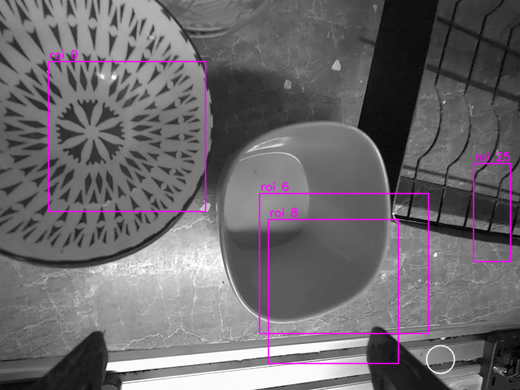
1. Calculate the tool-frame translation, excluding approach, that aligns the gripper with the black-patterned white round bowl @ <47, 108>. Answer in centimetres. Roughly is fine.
left by 10, up by 6
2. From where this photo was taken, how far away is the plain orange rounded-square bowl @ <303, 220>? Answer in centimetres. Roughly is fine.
25
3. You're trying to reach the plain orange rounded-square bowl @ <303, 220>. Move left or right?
right
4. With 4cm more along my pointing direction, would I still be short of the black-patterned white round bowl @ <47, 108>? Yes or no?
yes
